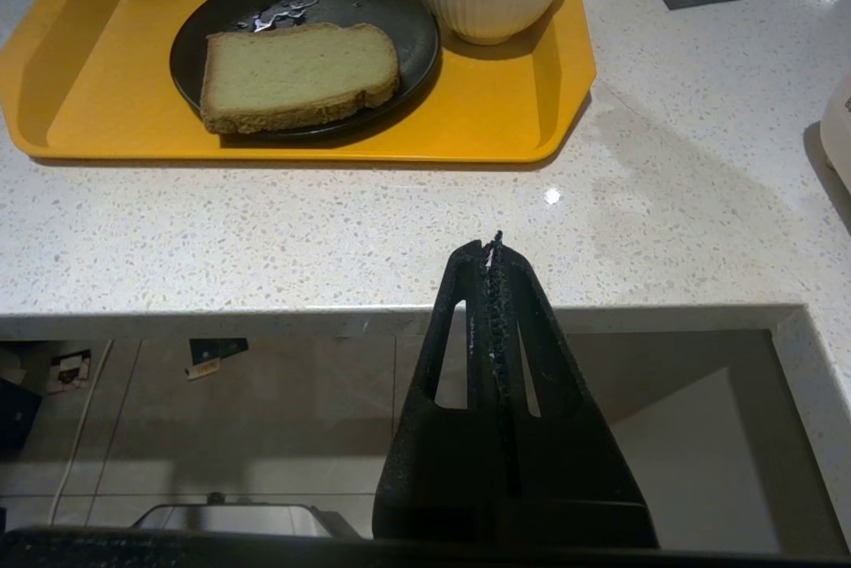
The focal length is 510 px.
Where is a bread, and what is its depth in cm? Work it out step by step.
Location: (293, 77)
Opposite edges: (202, 86), (398, 67)
Apparent span = √((398 - 202)² + (86 - 67)²) = 197 px
Real span ≈ 13.6 cm
Distance from the camera = focal length · real span / apparent span = 510 · 13.6 / 197 = 35.2 cm
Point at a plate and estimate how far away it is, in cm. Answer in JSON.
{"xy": [419, 40], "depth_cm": 39.9}
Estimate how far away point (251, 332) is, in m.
0.325
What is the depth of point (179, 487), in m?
1.063
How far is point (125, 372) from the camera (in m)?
1.195
